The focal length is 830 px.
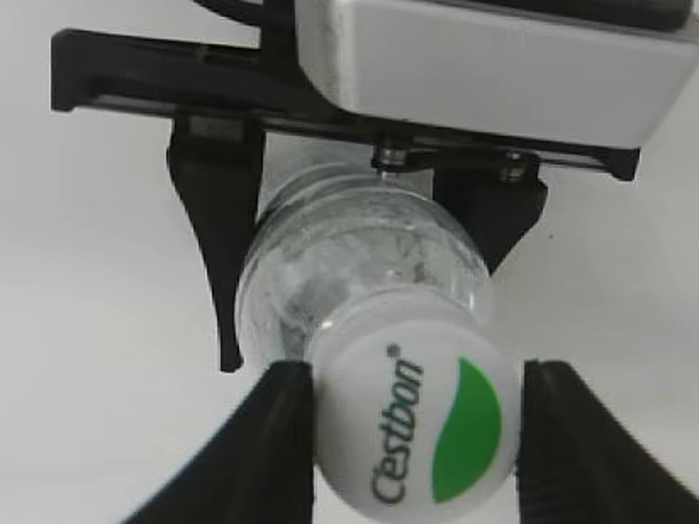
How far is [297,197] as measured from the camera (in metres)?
0.197

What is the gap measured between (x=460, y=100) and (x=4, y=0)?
0.629 feet

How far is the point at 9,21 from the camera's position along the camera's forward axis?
0.273 metres

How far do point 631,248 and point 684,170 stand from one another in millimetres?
34

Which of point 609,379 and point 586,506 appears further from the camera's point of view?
point 609,379

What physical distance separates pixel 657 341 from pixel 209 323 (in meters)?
0.162

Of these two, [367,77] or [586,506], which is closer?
[586,506]

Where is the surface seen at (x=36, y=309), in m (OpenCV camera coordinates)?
(-0.101, 0.015, 0.285)

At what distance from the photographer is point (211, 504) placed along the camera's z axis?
0.084 metres

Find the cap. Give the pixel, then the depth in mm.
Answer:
(419, 421), 104 mm

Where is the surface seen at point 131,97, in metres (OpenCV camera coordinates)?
(-0.053, -0.040, 0.210)

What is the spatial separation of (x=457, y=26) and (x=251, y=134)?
87mm

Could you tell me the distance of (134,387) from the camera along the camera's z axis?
29.0 cm

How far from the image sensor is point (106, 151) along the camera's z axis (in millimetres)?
280

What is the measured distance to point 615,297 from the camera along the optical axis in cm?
29.8

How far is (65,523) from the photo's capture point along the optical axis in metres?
0.293

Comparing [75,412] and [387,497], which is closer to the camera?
[387,497]

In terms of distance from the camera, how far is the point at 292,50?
0.191m
